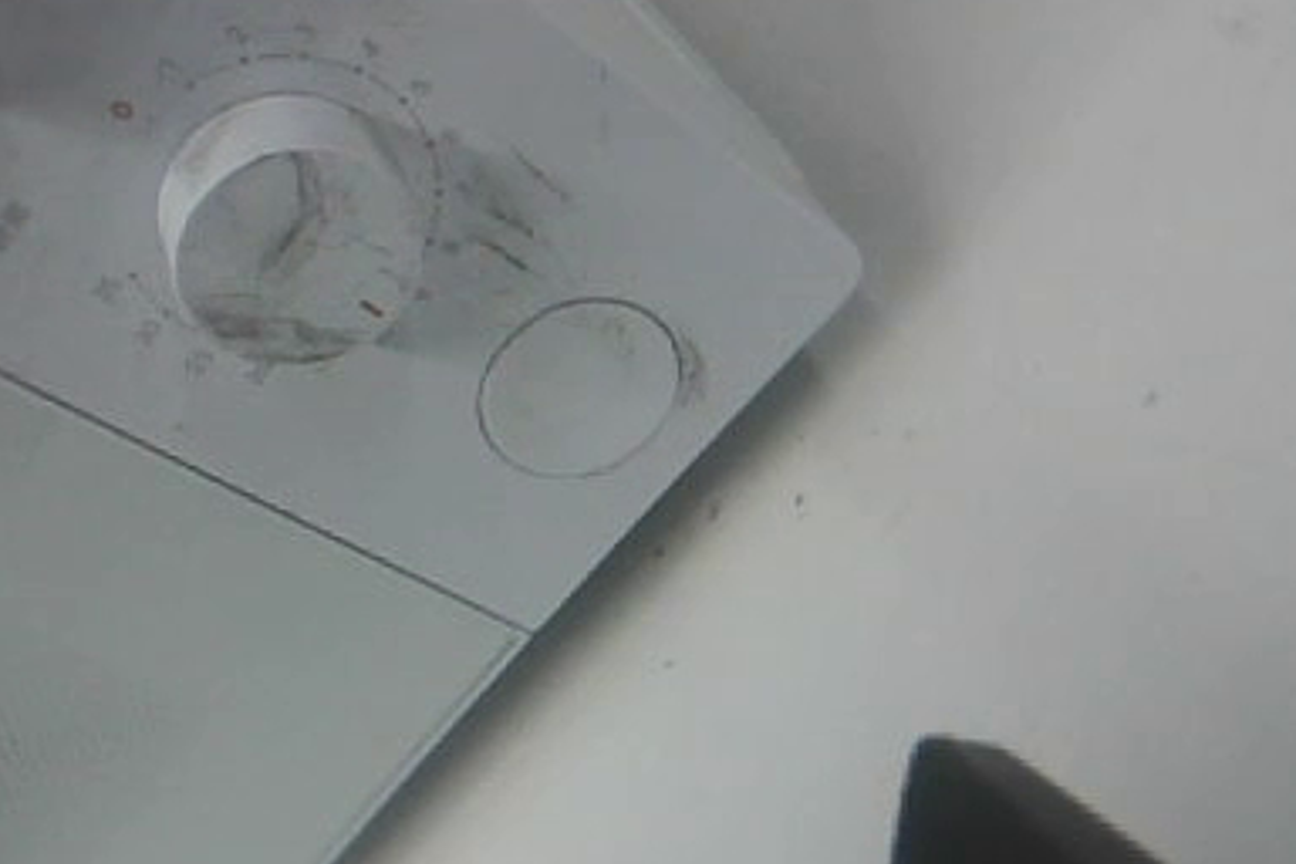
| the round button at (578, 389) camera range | 28.2cm |
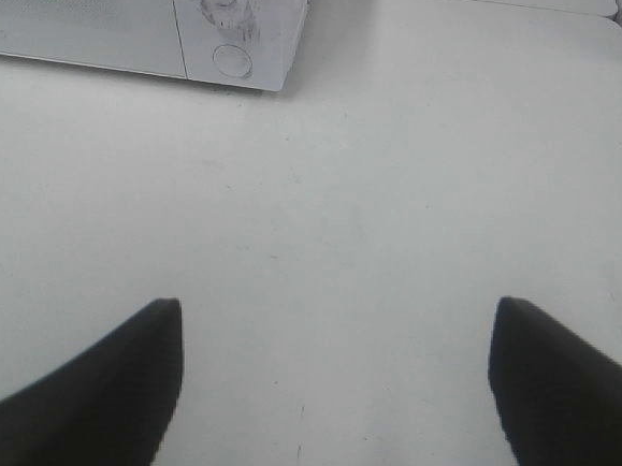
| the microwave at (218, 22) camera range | 44.6cm |
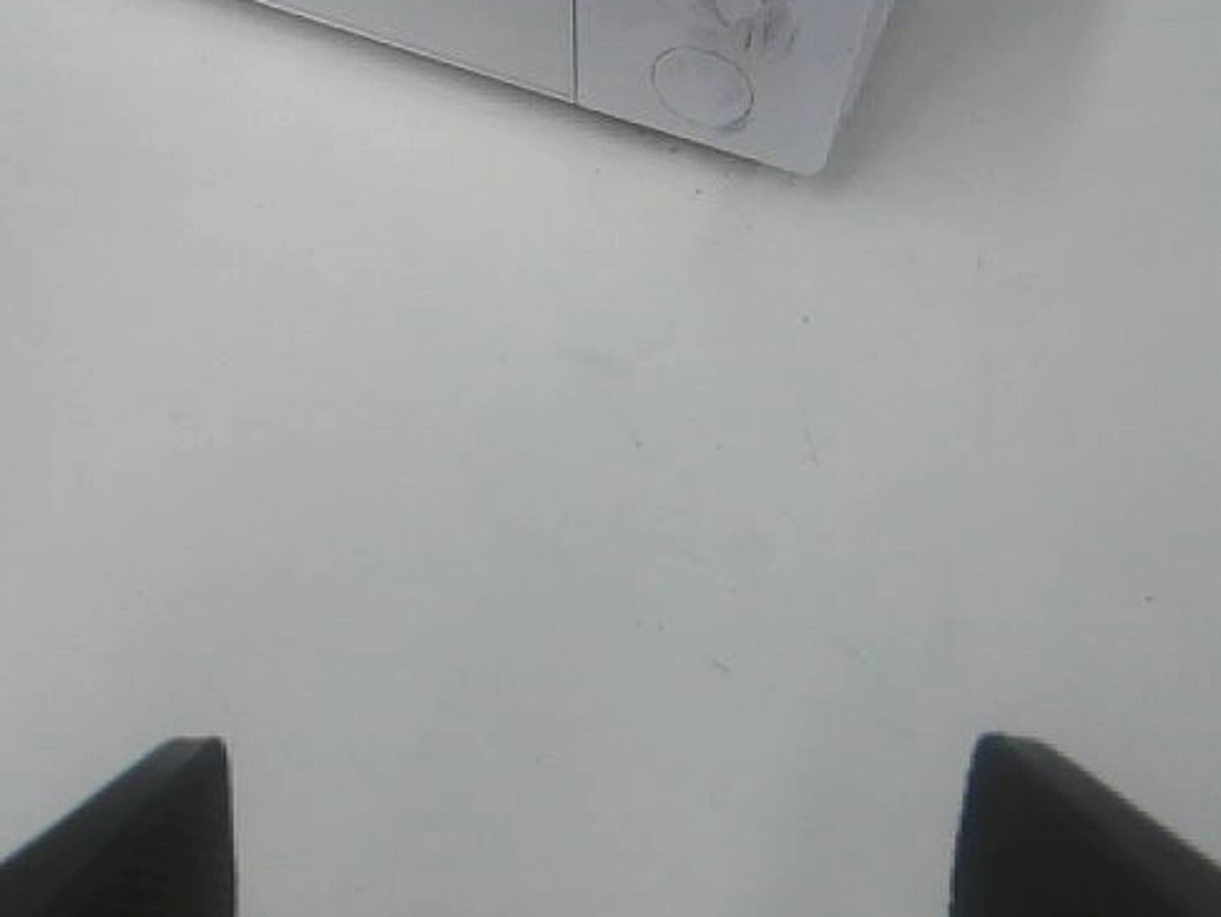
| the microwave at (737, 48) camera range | 40.4cm |
